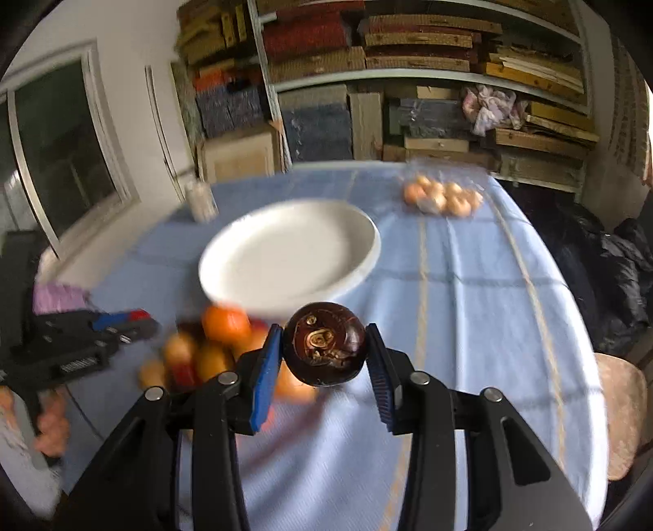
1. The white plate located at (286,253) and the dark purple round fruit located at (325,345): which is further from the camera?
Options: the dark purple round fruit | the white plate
the white plate
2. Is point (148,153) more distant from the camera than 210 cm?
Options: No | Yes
No
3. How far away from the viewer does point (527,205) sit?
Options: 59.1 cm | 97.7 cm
97.7 cm
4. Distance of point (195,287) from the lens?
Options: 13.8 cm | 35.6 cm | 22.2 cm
35.6 cm
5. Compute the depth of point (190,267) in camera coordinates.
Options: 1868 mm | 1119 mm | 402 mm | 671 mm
402 mm
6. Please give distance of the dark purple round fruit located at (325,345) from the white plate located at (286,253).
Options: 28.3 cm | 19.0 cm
28.3 cm
